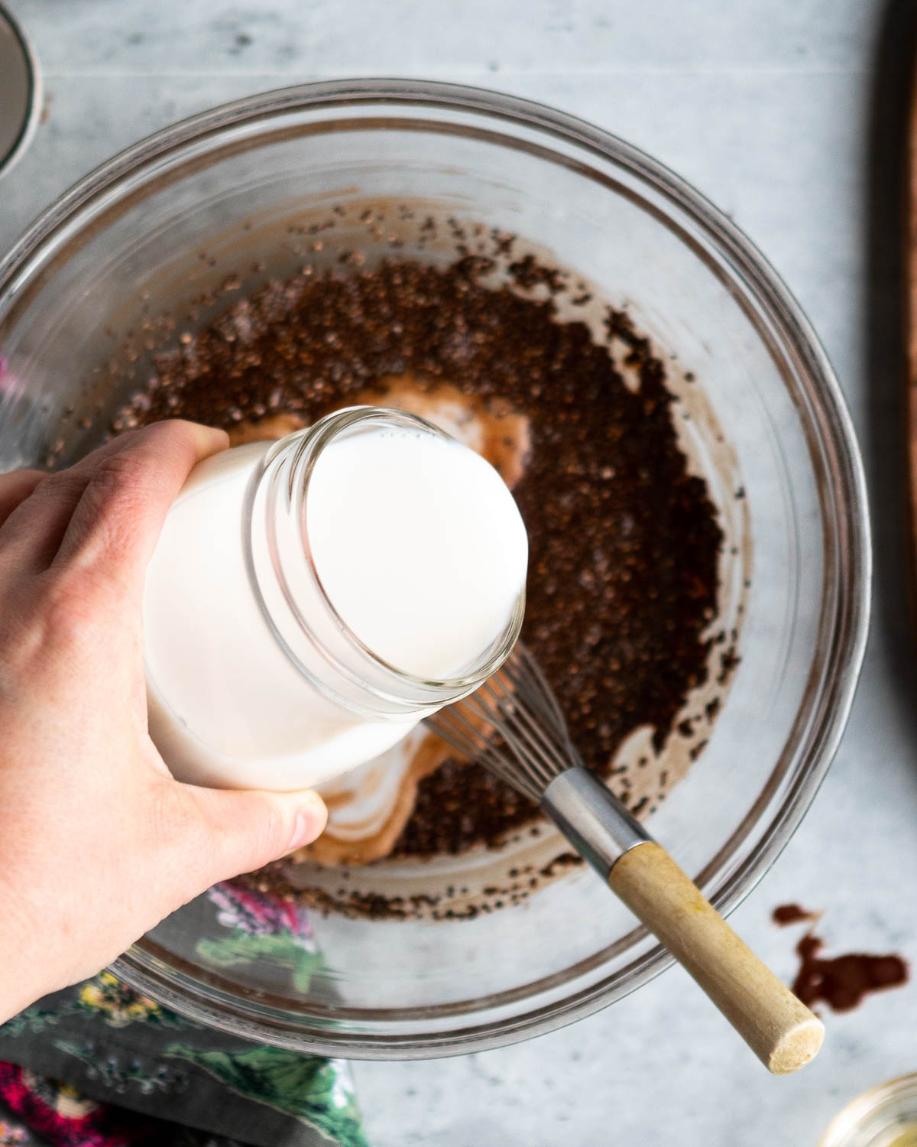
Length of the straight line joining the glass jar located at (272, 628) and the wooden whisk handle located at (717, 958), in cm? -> 14.0 centimeters
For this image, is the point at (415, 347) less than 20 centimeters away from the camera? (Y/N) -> N
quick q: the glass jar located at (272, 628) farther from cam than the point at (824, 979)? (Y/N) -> N
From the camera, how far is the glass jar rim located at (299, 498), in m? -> 0.314 meters
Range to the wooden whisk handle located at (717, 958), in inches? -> 13.3 inches
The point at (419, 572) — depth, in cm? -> 32.8 centimeters
